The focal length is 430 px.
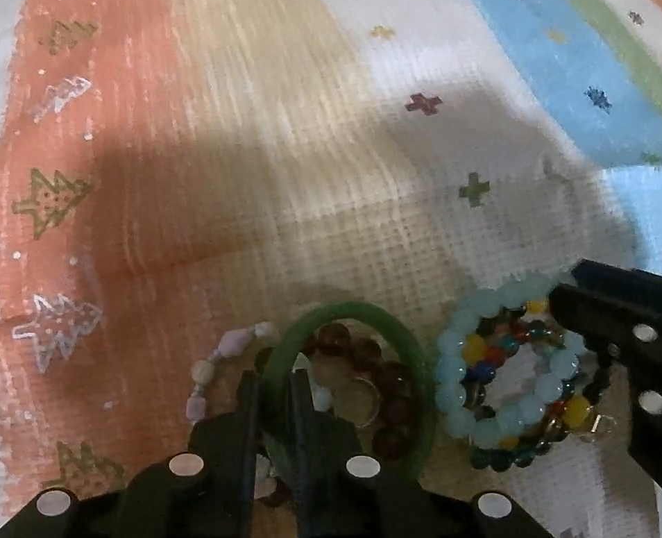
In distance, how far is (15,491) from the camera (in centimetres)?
12.3

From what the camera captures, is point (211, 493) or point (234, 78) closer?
point (211, 493)

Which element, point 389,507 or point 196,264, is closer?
point 389,507

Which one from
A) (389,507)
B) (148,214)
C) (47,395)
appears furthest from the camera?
(148,214)

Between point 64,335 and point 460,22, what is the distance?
0.968 feet

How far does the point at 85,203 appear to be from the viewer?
0.174 metres

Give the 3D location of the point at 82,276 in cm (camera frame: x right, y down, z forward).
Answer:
(-10.7, 0.3, 16.3)

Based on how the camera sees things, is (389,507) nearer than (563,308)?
Yes

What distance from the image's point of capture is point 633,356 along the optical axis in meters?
0.107

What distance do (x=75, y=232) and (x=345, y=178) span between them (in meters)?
0.126

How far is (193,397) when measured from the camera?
152 millimetres

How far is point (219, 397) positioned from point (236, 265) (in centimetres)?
5.4

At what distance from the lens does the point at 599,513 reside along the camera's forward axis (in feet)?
0.495

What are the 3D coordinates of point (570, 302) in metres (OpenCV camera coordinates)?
(0.089, 0.011, 0.140)

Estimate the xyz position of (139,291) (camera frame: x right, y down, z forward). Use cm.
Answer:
(-7.9, 0.9, 16.4)

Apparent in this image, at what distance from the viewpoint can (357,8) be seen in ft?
0.784

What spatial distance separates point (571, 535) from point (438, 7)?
1.042ft

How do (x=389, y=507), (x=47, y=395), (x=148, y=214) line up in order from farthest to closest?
(x=148, y=214) > (x=47, y=395) > (x=389, y=507)

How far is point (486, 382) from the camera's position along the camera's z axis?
0.164 meters

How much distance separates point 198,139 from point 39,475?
170 mm

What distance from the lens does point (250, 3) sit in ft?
0.765

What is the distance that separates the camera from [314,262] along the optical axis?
0.177m

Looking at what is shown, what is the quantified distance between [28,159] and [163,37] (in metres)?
0.109
